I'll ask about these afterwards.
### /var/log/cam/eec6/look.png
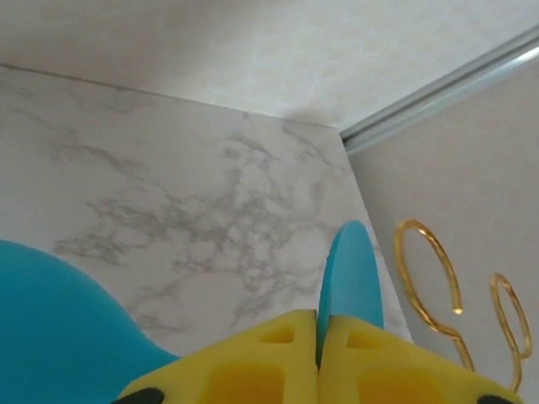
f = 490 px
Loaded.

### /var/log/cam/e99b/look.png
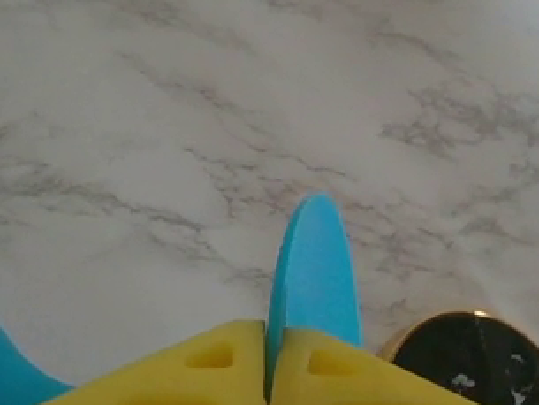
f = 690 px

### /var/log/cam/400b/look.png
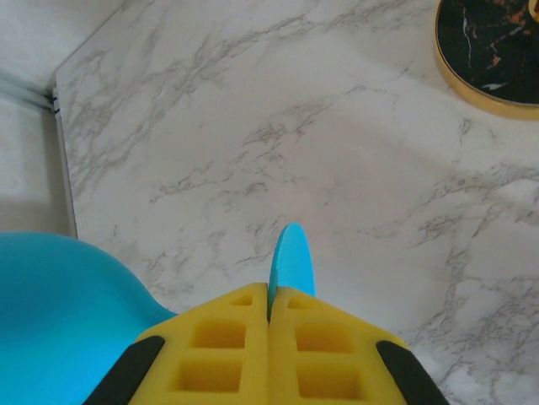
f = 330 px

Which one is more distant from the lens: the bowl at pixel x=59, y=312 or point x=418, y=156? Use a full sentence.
Between point x=418, y=156 and the bowl at pixel x=59, y=312, the one that lies farther from the camera is point x=418, y=156.
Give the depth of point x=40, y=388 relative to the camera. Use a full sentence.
The estimated depth of point x=40, y=388 from the camera is 0.114 meters.
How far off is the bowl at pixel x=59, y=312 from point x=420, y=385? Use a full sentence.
The segment joining point x=420, y=385 and the bowl at pixel x=59, y=312 has a length of 0.121 meters.
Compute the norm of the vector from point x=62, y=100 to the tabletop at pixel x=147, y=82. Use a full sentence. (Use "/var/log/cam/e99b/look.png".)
The real-world distance between point x=62, y=100 and the tabletop at pixel x=147, y=82 is approximately 0.058 meters.
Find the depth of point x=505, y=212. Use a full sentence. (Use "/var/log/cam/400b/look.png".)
The distance from the camera to point x=505, y=212 is 0.233 meters.
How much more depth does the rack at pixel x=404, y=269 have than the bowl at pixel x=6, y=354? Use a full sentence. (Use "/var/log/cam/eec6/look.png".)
The depth of the rack at pixel x=404, y=269 exceeds that of the bowl at pixel x=6, y=354 by 0.715 meters.
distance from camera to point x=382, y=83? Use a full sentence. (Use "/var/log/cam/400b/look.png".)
By my estimate, point x=382, y=83 is 0.291 meters from the camera.
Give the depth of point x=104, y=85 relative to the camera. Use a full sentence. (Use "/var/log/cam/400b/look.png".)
The distance between the lens and point x=104, y=85 is 0.490 meters.
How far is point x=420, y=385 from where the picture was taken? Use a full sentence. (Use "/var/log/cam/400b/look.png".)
The z-distance from the camera to point x=420, y=385 is 0.052 meters.
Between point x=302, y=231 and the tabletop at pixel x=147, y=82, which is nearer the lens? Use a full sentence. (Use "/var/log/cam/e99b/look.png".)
Of the tabletop at pixel x=147, y=82 and point x=302, y=231, the one in front from the camera's view is point x=302, y=231.
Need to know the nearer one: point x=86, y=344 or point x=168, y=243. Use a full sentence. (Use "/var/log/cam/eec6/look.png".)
Measured from the camera, the closer of point x=86, y=344 and point x=168, y=243 is point x=86, y=344.
